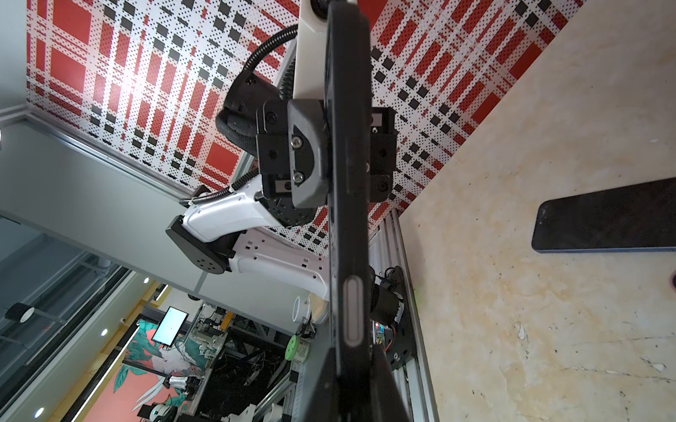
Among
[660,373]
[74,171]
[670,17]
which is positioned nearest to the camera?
[660,373]

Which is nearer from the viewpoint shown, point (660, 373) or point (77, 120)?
point (660, 373)

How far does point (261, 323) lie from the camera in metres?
1.14

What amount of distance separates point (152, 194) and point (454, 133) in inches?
33.74

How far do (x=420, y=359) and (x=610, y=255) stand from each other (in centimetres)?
29.0

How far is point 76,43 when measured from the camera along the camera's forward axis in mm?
641

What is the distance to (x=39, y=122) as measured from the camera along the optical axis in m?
0.72

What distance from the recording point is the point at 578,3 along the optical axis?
537 millimetres

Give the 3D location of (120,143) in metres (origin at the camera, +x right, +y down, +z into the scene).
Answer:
(-0.573, -0.167, 0.758)

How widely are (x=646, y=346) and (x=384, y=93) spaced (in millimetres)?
579

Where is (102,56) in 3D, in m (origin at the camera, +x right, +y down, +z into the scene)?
(-0.534, -0.329, 0.651)

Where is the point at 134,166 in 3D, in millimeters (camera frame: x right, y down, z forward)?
(-555, -114, 784)

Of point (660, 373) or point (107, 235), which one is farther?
point (107, 235)

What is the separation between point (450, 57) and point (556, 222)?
422 mm

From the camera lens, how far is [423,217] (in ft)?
2.10

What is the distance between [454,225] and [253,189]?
0.38 meters

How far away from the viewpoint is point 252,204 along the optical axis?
0.36 meters

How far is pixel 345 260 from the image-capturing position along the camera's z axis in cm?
7.3

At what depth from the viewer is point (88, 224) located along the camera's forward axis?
0.91m

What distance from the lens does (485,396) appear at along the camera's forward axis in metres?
0.33

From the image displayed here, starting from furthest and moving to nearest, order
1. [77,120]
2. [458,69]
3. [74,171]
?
[74,171]
[77,120]
[458,69]

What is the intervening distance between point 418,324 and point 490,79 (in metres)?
0.53

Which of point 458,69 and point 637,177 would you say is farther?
point 458,69
